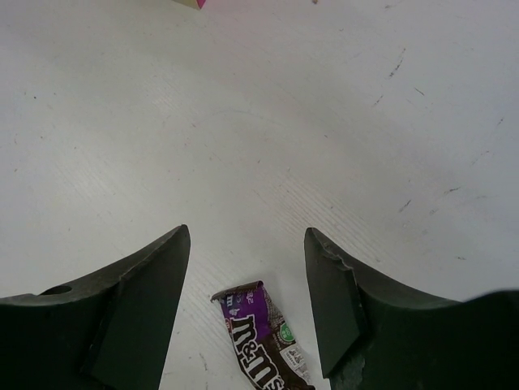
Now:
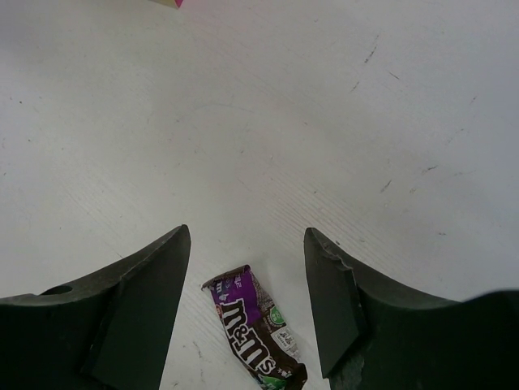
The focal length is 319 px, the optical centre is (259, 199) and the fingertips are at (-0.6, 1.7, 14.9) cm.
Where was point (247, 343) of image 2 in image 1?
[255, 360]
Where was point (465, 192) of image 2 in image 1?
[487, 216]
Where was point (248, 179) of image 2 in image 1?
[264, 191]
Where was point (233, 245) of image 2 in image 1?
[246, 258]
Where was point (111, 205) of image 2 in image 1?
[122, 208]
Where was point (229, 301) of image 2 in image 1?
[240, 316]
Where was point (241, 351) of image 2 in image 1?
[249, 368]
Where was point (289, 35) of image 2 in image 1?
[312, 43]
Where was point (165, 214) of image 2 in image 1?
[177, 221]
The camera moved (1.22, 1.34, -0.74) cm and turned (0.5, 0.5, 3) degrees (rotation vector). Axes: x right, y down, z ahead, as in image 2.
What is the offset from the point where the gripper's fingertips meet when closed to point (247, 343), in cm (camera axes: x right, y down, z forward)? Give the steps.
Match in image 1: (255, 360)
Lens distortion: small
Corrected for the turn = (255, 360) rotated by (-0.5, -0.5, -3) degrees = (261, 364)
Parallax in y = 364 − 343 = 21 px
Pixels from centre = 364 − 199 = 165 px
Depth = (focal length × move down − pixels from centre × move ahead) / parallax = (319 × 1.34 − 165 × (-0.74)) / 21 = (427.46 − (-122.1)) / 21 = 549.56 / 21 = 26.2 cm
Right of the camera = (x − centre x) × depth / focal length = (247 − 259) × 26.2 / 319 = -1.0 cm
Down from the camera = (y − centre y) × depth / focal length = (343 − 199) × 26.2 / 319 = 11.8 cm
Offset = (right, down, depth) − fingertips = (-1.0, 11.8, 26.2) − (-0.6, 1.7, 14.9) = (-0.4, 10.1, 11.3) cm
If I closed now, would that point be between the fingertips? no
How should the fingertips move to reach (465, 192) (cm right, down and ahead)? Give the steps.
Match in image 1: (487, 216)
Lens distortion: small
Corrected for the turn = (487, 216) rotated by (-0.5, -0.5, -3) degrees = (484, 207)
Parallax in x = 484 − 465 = 19 px
Pixels from centre = 484 − 259 = 225 px
Depth = (focal length × move right − pixels from centre × move ahead) / parallax = (319 × 1.22 − 225 × (-0.74)) / 19 = (389.18 − (-166.5)) / 19 = 555.68 / 19 = 29.2 cm
Right of the camera ≈ 19.1 cm
Down from the camera ≈ -0.7 cm
Offset = (right, down, depth) − fingertips = (19.1, -0.7, 29.2) − (-0.6, 1.7, 14.9) = (19.7, -2.4, 14.3) cm
If I closed now, would that point be between the fingertips? no
